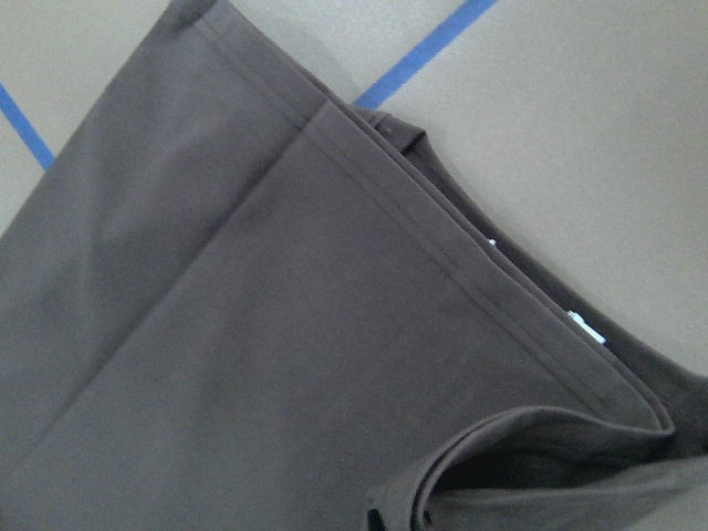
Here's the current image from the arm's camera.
i need the depth for the spot at <374, 44>
In centimetres, please. Reply in plain English. -> 24.8 cm or so.
What distance separates the spot at <16, 101> from the camera? In centimetres, please. Reply in plain English. -> 29.4 cm from the camera.
How far does the spot at <423, 113> lie from the point of view of this shot? In centimetres, please. Reply in plain English. -> Roughly 24.4 cm.
